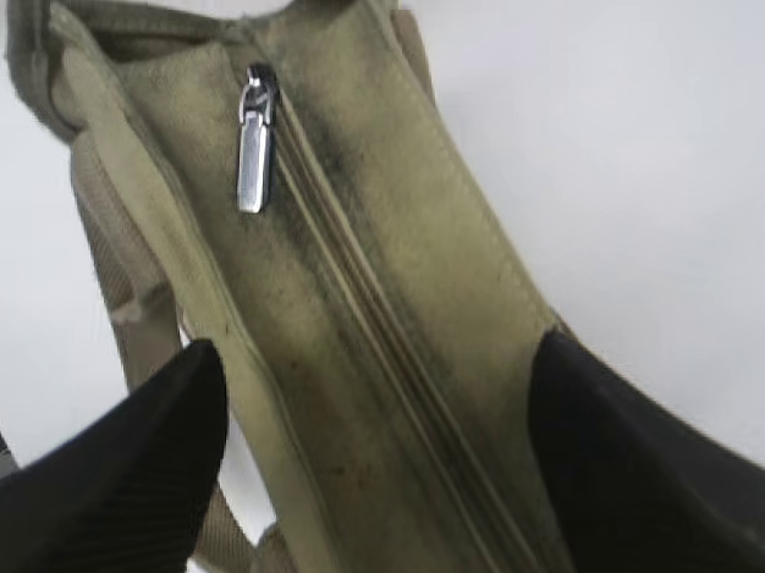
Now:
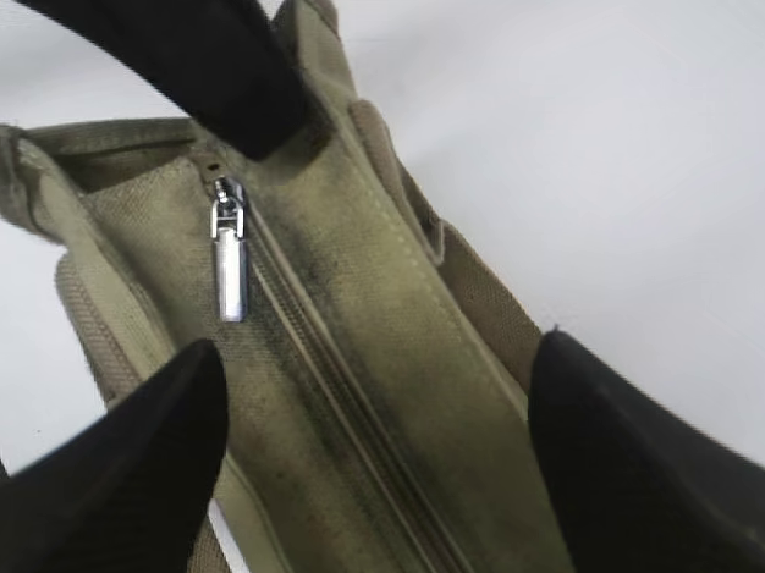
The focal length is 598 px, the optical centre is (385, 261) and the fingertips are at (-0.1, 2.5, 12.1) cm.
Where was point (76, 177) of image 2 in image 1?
[106, 48]
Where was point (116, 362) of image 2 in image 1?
[132, 243]
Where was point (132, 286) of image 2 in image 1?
[158, 161]
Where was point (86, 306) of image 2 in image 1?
[103, 185]
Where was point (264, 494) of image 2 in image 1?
[280, 376]
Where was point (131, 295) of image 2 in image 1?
[156, 170]
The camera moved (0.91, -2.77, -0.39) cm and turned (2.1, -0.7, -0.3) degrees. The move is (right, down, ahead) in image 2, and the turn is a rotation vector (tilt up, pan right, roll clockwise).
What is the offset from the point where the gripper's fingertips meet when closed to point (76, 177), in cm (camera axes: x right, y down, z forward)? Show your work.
Match in image 1: (106, 48)
Lens distortion: small
Without the rotation = (106, 48) rotated by (-2.1, 0.7, 0.3) degrees = (119, 72)
Shift in y = 72 − 177 = -105 px
Pixels from centre = 72 − 261 = -189 px
Depth = (focal length × move down − pixels from centre × move ahead) ÷ shift = (598 × (-2.77) − (-189) × (-0.39)) ÷ (-105) = (-1656.46 − 73.71) ÷ (-105) = -1730.17 ÷ (-105) = 16.5 cm
Right of the camera = (x − centre x) × depth ÷ focal length = (76 − 385) × 16.5 ÷ 598 = -8.5 cm
Down from the camera = (y − centre y) × depth ÷ focal length = (177 − 261) × 16.5 ÷ 598 = -2.3 cm
From the fingertips = (right, down, depth) − fingertips = (-8.5, -2.3, 16.5) − (-0.1, 2.5, 12.1) = (-8.4, -4.8, 4.4) cm
Would the fingertips close on that exact spot? no
